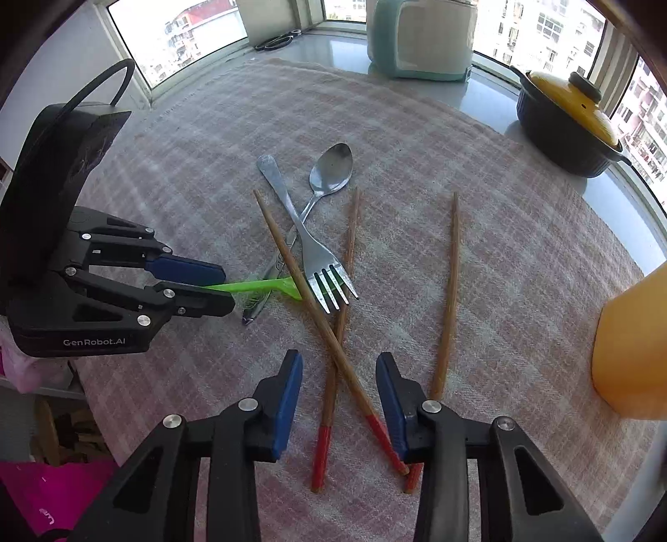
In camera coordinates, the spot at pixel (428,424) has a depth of 0.070 meters.
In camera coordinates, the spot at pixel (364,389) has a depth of 0.147 meters.
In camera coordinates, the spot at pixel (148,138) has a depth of 0.285 meters.
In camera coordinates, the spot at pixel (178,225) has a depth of 0.205 meters.
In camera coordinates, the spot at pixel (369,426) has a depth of 0.139 meters.
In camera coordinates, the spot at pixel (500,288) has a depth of 0.158 meters.
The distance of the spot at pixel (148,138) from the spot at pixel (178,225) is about 0.268 meters.
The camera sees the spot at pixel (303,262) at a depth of 0.178 meters.
